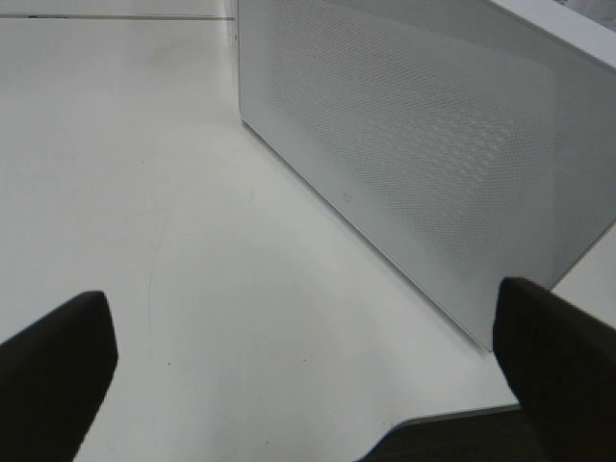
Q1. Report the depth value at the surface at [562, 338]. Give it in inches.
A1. about 3.7 in

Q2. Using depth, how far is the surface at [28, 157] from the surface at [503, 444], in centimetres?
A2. about 49.5 cm

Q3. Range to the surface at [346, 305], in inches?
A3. about 16.0 in

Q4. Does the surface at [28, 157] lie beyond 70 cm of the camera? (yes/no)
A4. no

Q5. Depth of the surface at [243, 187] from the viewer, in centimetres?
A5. about 48.0 cm

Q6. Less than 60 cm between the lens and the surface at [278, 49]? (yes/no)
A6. yes

